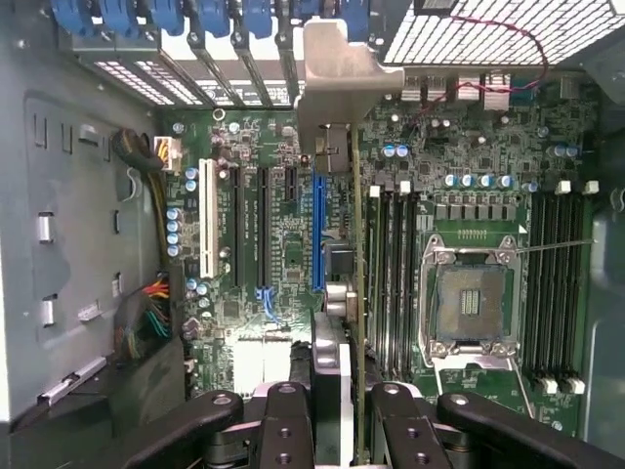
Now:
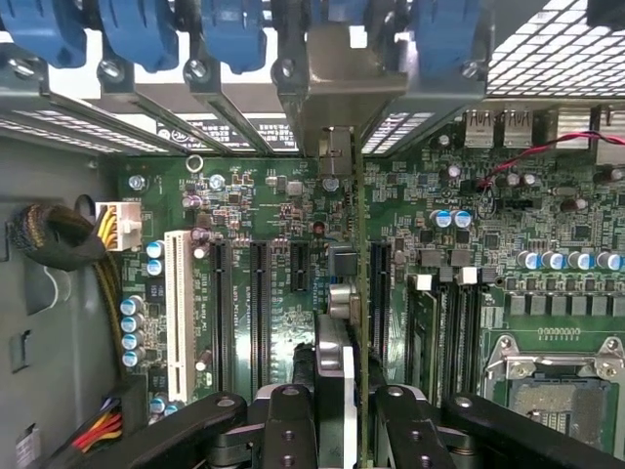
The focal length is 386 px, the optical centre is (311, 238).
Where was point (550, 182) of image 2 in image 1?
[463, 127]
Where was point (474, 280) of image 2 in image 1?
[408, 190]
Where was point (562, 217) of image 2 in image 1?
[472, 152]
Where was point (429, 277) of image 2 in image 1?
[378, 187]
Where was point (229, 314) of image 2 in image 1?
[243, 219]
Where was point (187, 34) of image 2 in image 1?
[232, 20]
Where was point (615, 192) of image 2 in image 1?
[508, 135]
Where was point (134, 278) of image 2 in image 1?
[175, 196]
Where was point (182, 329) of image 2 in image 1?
[210, 228]
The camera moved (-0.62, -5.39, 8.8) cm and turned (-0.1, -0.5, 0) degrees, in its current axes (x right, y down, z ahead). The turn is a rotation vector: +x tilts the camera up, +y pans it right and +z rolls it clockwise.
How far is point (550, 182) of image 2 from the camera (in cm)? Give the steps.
Match in image 1: (463, 127)
Lens distortion: small
Corrected for the turn = (463, 127) rotated by (0.1, 0.5, 0) degrees = (467, 126)
Disparity in x = 467 - 550 = -83 px
Pixels from centre = 467 - 311 = 156 px
Depth = (focal length * move right - pixels from centre * move ahead) / disparity = (386 * (-0.62) - 156 * 8.8) / (-83) = (-239.32 - 1372.8) / (-83) = -1612.12 / (-83) = 19.4 cm
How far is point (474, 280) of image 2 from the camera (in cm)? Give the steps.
Match in image 1: (408, 190)
Lens distortion: small
Corrected for the turn = (408, 190) rotated by (0.1, 0.5, 0) degrees = (412, 189)
Disparity in y = 189 - 280 = -91 px
Pixels from centre = 189 - 238 = -49 px
Depth = (focal length * move down - pixels from centre * move ahead) / disparity = (386 * (-5.39) - (-49) * 8.8) / (-91) = (-2080.54 - (-431.2)) / (-91) = -1649.34 / (-91) = 18.1 cm
